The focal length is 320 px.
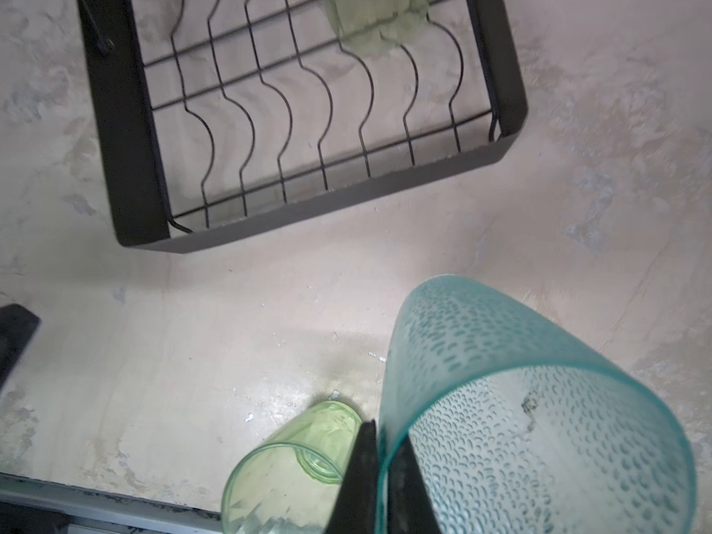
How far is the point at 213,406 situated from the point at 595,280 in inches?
13.56

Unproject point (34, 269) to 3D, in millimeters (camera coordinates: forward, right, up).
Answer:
(350, -325, -2)

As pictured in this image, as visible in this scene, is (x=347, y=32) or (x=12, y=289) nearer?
(x=347, y=32)

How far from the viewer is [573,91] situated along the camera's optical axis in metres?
0.240

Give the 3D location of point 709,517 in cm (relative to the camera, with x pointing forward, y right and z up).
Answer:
(21.7, 26.4, -17.4)

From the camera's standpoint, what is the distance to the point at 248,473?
215 millimetres

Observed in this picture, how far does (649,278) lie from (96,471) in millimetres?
520

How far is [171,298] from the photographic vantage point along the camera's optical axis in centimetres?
31.5

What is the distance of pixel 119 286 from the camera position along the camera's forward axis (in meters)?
0.328

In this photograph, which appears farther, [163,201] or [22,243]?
[22,243]

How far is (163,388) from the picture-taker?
0.315m

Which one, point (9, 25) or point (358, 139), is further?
point (9, 25)

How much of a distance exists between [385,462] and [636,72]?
12.80 inches

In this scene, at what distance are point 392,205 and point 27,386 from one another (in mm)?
405

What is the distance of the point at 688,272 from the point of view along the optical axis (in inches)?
8.79

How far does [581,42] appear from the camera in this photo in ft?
0.784

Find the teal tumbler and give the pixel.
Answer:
(521, 400)

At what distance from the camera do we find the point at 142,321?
1.055 feet
